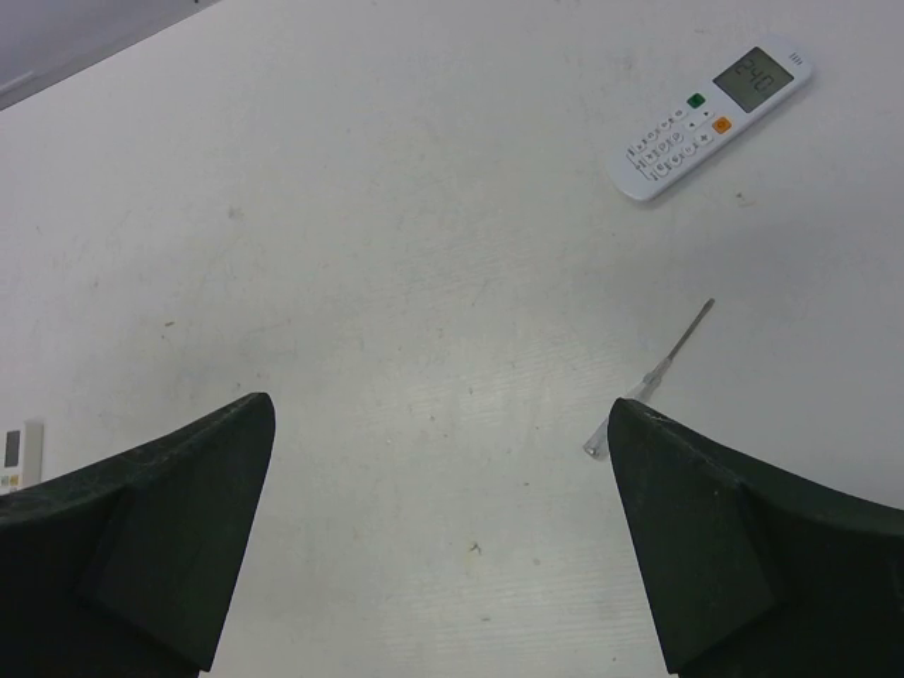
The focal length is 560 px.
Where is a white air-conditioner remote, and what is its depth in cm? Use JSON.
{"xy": [726, 105], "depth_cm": 37.6}
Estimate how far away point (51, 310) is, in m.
0.618
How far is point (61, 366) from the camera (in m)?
0.597
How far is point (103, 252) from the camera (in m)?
0.603
